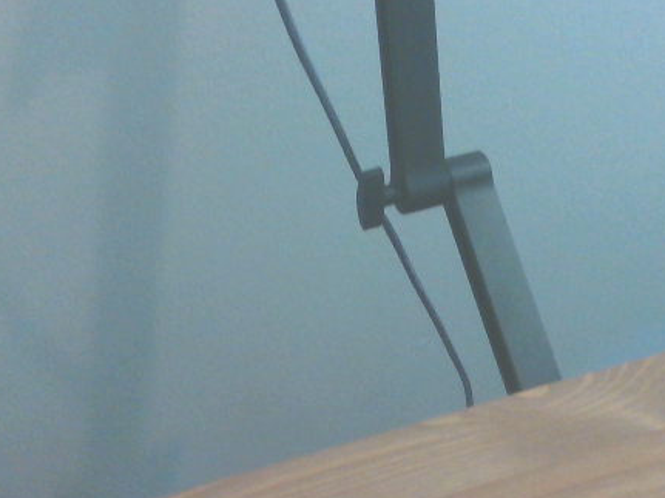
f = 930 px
Say the depth of the surface at (159, 293).
1) 221mm
2) 426mm
3) 822mm
4) 115mm
Answer:
3
Say the depth of the surface at (347, 367).
1) 952mm
2) 678mm
3) 1336mm
4) 1876mm
Answer:
1
Say the depth of the surface at (172, 159).
1) 303mm
2) 191mm
3) 758mm
4) 479mm
Answer:
3
Say the depth of the surface at (522, 182).
1) 903mm
2) 1531mm
3) 2596mm
4) 533mm
Answer:
1
Say the depth of the surface at (451, 475).
1) 388mm
2) 272mm
3) 191mm
Answer:
1
Say the depth of the surface at (418, 324).
1) 438mm
2) 955mm
3) 2085mm
Answer:
2
How far from the surface at (556, 154) is the surface at (451, 475)?
1) 275mm
2) 2434mm
3) 568mm
4) 1176mm
Answer:
3
